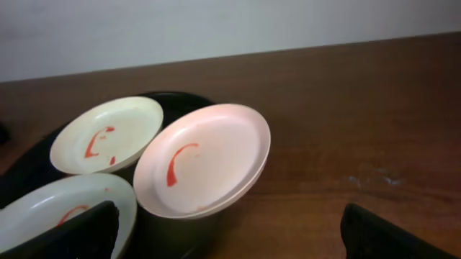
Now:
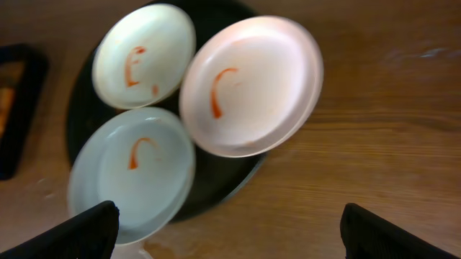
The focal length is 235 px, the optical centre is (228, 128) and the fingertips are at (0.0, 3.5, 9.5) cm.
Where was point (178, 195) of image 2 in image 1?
out of view
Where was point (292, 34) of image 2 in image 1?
[251, 118]
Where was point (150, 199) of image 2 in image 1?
out of view
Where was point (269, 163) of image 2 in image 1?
[223, 237]
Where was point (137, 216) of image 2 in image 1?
out of view
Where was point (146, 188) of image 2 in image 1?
out of view
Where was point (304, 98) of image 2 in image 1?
[256, 165]
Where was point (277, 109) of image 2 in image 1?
[232, 176]
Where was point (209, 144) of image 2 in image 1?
[156, 208]
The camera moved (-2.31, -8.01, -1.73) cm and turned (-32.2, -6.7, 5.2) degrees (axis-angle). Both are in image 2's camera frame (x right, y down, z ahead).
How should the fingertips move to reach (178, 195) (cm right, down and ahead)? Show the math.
Match in image 1: out of view, so can't triangulate
Estimated depth ≈ 29.3 cm
Right of the camera = (x − centre x) × depth ÷ focal length = (178 − 228) × 29.3 ÷ 235 = -6.2 cm
Down from the camera = (y − centre y) × depth ÷ focal length = (195 − 128) × 29.3 ÷ 235 = 8.4 cm
From the fingertips = (right, down, depth) − fingertips = (-6.2, 8.4, 29.3) − (0.0, 3.5, 9.5) = (-6.2, 4.9, 19.8) cm
If I closed now, would that point be between the fingertips? no
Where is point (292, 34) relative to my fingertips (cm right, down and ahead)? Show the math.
Match in image 1: (251, 118)
Lens distortion: small
Without the rotation = (251, 118) rotated by (32.2, 6.7, -5.2) degrees = (280, -41)
Parallax in y = -41 − 34 = -75 px
Pixels from centre = -41 − 128 = -169 px
Depth = (focal length × move down − pixels from centre × move ahead) ÷ parallax = (235 × (-8.01) − (-169) × (-1.73)) ÷ (-75) = (-1882.35 − 292.37) ÷ (-75) = -2174.72 ÷ (-75) = 29.0 cm
Right of the camera ≈ 8.0 cm
Down from the camera ≈ -11.7 cm
From the fingertips = (right, down, depth) − fingertips = (8.0, -11.7, 29.0) − (0.0, 3.5, 9.5) = (8.0, -15.2, 19.5) cm
If I closed now, would that point be between the fingertips? no
